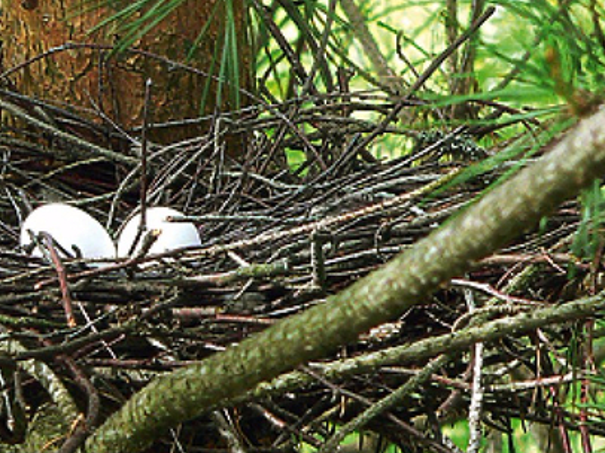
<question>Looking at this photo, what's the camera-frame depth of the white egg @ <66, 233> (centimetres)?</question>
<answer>The white egg @ <66, 233> has a depth from the camera of 90.1 centimetres.</answer>
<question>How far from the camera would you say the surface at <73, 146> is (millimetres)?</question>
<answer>From the lens, the surface at <73, 146> is about 1012 millimetres away.</answer>
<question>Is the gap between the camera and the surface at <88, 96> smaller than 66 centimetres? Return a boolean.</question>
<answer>false</answer>
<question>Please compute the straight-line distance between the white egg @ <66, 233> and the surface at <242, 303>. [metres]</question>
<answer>The segment joining the white egg @ <66, 233> and the surface at <242, 303> has a length of 0.118 metres.</answer>
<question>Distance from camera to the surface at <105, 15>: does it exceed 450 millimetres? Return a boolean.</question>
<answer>true</answer>
